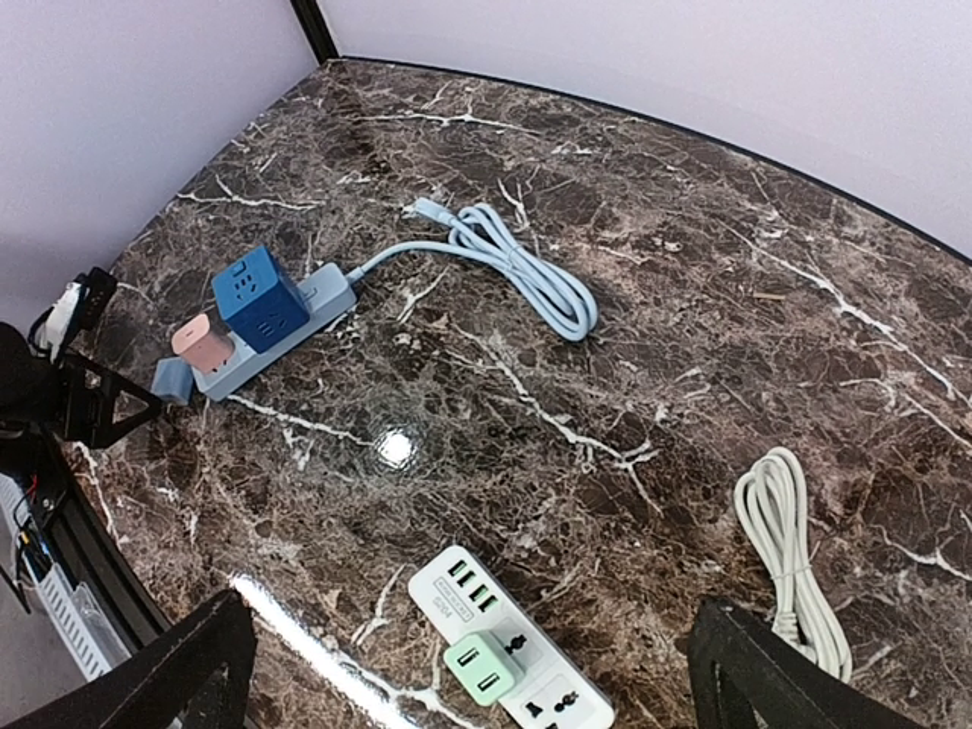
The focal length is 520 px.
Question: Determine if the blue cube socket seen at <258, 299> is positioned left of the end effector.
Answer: Yes.

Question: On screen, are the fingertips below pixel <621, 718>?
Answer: No.

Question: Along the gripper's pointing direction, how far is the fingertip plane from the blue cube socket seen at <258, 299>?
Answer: 12.5 inches ahead.

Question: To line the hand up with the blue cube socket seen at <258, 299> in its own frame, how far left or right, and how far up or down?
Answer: It's 6.9 inches to the left and 1.4 inches down.

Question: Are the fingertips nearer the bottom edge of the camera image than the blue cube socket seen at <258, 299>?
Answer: Yes.

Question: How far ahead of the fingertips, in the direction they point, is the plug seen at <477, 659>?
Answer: Something like 3.8 inches.

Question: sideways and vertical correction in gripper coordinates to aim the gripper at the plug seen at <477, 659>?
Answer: The in-plane displacement from the gripper axis to the plug seen at <477, 659> amounts to 0.1 inches to the right and 6.5 inches down.

